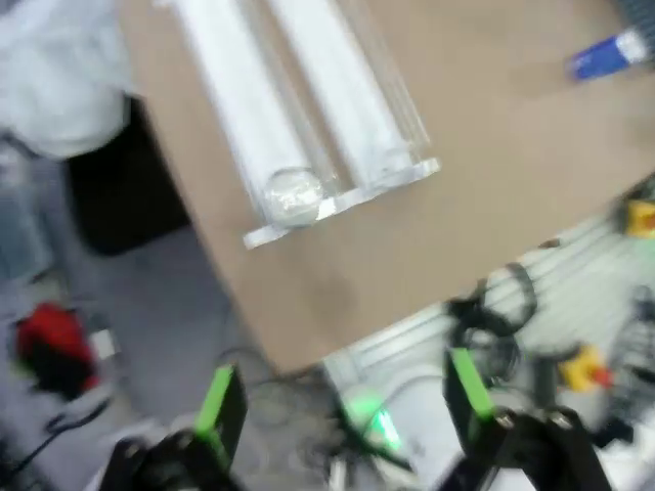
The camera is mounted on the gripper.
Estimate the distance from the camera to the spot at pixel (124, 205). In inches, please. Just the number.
33.8
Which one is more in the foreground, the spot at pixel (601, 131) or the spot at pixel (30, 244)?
spot at pixel (601, 131)
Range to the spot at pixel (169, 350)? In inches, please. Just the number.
53.2
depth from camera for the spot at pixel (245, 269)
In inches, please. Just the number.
17.1
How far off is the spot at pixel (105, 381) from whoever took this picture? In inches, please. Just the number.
47.3
